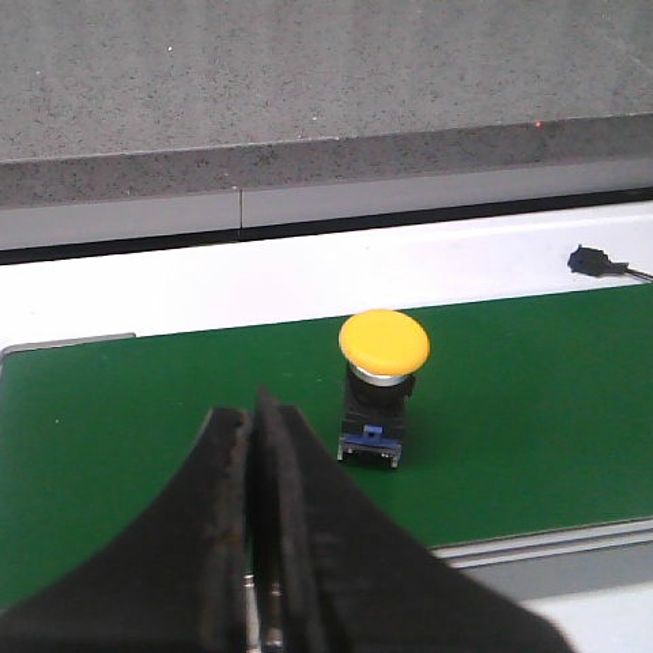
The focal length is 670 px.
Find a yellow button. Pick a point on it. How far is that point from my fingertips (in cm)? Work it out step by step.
Where the fingertips would meet: pixel (248, 489), depth ≈ 11.6 cm
Yellow button: pixel (381, 340), depth ≈ 30.0 cm
Ahead = object depth - fingertip depth = 30.0 - 11.6 = 18.4 cm
Right of the fingertips ≈ 5.9 cm
Down from the fingertips ≈ -1.4 cm
Straight-line distance = √(ahead² + right² + down²) = √(18.4² + 5.9² + (-1.4)²) = 19.4 cm
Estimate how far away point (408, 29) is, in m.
0.661
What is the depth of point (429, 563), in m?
0.066
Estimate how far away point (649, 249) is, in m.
0.557
